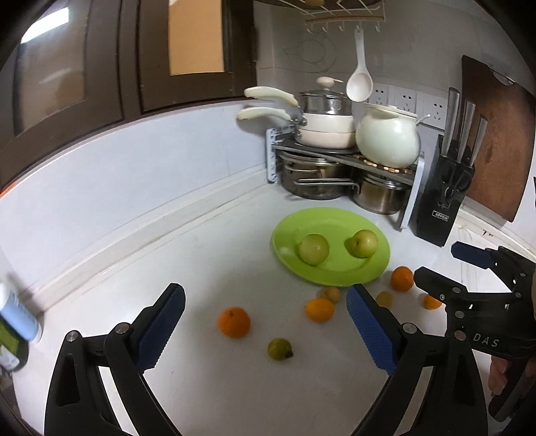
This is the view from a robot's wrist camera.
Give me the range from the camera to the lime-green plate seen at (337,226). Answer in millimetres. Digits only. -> 419
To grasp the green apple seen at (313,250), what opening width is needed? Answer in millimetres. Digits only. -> 48
